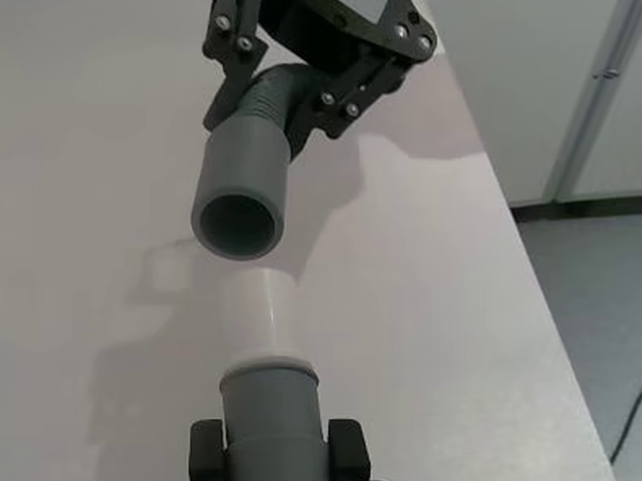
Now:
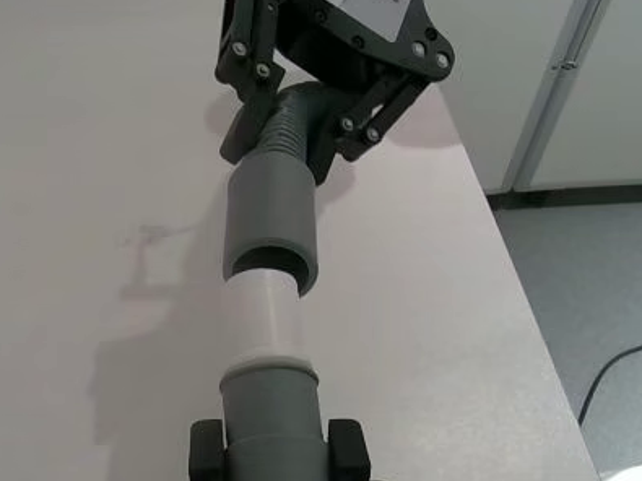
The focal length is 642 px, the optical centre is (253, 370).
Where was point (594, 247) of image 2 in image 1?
[640, 258]
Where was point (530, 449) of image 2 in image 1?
[548, 454]
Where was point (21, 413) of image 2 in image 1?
[57, 416]
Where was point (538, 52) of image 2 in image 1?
[578, 62]
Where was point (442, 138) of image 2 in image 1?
[465, 148]
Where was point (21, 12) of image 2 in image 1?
[66, 41]
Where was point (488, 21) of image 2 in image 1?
[525, 33]
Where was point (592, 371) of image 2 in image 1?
[638, 383]
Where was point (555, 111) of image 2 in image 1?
[596, 120]
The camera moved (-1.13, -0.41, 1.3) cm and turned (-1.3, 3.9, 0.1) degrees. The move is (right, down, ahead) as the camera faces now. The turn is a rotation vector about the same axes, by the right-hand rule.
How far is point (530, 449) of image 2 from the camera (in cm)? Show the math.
Same point in image 1: (548, 454)
Lens distortion: small
Corrected for the turn = (548, 454) rotated by (1.3, -3.9, -0.1) degrees = (496, 437)
Parallax in x = 496 - 530 = -34 px
Pixels from centre = 496 - 253 = 243 px
Depth = (focal length * move right - pixels from centre * move ahead) / parallax = (642 * (-1.13) - 243 * 1.3) / (-34) = (-725.46 - 315.9) / (-34) = -1041.36 / (-34) = 30.6 cm
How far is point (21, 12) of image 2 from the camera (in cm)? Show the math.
Same point in image 1: (66, 41)
Lens distortion: small
Corrected for the turn = (66, 41) rotated by (1.3, -3.9, -0.1) degrees = (14, 15)
Parallax in x = 14 - 21 = -7 px, too small to triangulate
Depth by eye: about 57.1 cm
